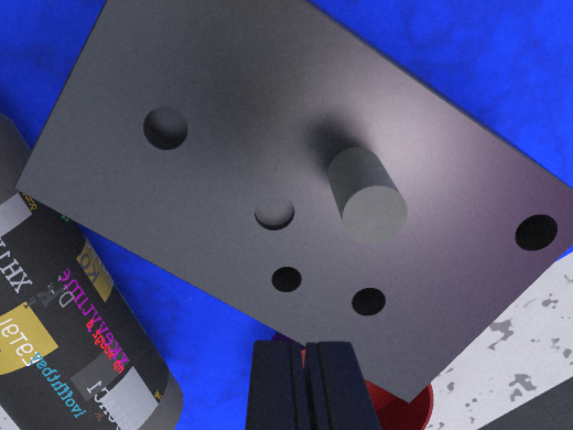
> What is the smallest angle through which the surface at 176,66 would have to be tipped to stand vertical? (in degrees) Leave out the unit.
90
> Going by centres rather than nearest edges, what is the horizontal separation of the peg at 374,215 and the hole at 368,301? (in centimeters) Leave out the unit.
4.2
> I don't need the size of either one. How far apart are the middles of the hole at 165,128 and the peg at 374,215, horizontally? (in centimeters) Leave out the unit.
5.2
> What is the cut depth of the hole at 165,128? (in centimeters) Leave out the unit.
0.8
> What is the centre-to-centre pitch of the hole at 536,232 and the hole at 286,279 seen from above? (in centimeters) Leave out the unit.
7.2
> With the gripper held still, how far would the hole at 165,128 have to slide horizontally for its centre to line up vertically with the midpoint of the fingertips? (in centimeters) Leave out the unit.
4.1
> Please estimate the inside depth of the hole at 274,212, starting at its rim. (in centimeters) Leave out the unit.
0.3
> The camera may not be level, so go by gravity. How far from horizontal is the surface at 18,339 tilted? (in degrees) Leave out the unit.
14
